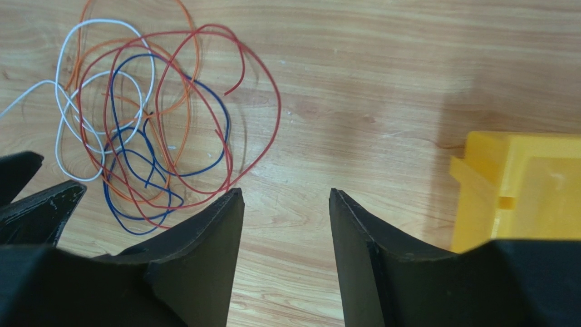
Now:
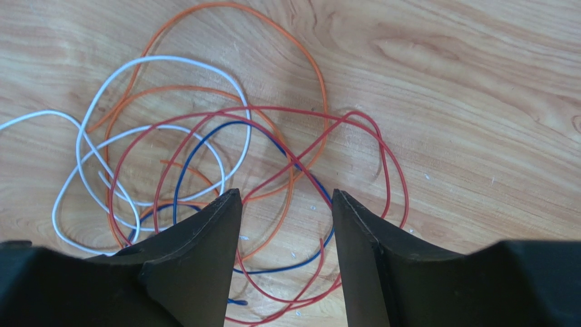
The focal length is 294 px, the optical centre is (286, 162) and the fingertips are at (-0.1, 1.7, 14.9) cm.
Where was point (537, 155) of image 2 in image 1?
[361, 19]
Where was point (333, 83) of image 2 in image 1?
[193, 10]
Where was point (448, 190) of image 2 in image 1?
[303, 69]
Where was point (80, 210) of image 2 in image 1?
[72, 149]
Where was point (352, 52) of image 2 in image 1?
out of view
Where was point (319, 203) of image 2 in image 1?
[214, 105]
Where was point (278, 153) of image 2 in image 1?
[175, 73]
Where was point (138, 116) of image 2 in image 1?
[89, 71]
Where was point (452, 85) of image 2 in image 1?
out of view
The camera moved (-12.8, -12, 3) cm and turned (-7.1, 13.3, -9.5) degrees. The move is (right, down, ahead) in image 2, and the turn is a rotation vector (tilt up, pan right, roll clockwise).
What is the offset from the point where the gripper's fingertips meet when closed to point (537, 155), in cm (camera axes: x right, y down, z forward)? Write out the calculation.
In image 1: (361, 19)
Lens distortion: small
With the camera's turn undone = (361, 19) rotated by (7.1, -13.3, 9.5) degrees = (320, -12)
Disparity in x = 320 − 537 = -217 px
Pixels from centre = 320 − 286 = 34 px
Depth = (focal length × move right − pixels from centre × move ahead) ÷ disparity = (294 × (-12.8) − 34 × 3) ÷ (-217) = (-3763.2 − 102) ÷ (-217) = -3865.2 ÷ (-217) = 17.8 cm
Right of the camera ≈ 15.4 cm
Down from the camera ≈ -0.4 cm
Offset = (right, down, depth) − fingertips = (15.4, -0.4, 17.8) − (-0.1, 1.7, 14.9) = (15.5, -2.1, 2.9) cm
Would the fingertips close on that exact spot? no
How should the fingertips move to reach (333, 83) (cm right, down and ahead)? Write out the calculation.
In image 1: (193, 10)
Lens distortion: small
With the camera's turn undone = (193, 10) rotated by (7.1, -13.3, 9.5) degrees = (135, -82)
Disparity in x = 135 − 333 = -198 px
Pixels from centre = 135 − 286 = -151 px
Depth = (focal length × move right − pixels from centre × move ahead) ÷ disparity = (294 × (-12.8) − (-151) × 3) ÷ (-198) = (-3763.2 − (-453)) ÷ (-198) = -3310.2 ÷ (-198) = 16.7 cm
Right of the camera = (x − centre x) × depth ÷ focal length = (333 − 286) × 16.7 ÷ 294 = 2.7 cm
Down from the camera = (y − centre y) × depth ÷ focal length = (83 − 162) × 16.7 ÷ 294 = -4.5 cm
Offset = (right, down, depth) − fingertips = (2.7, -4.5, 16.7) − (-0.1, 1.7, 14.9) = (2.8, -6.2, 1.8) cm
Would the fingertips close on that exact spot? no
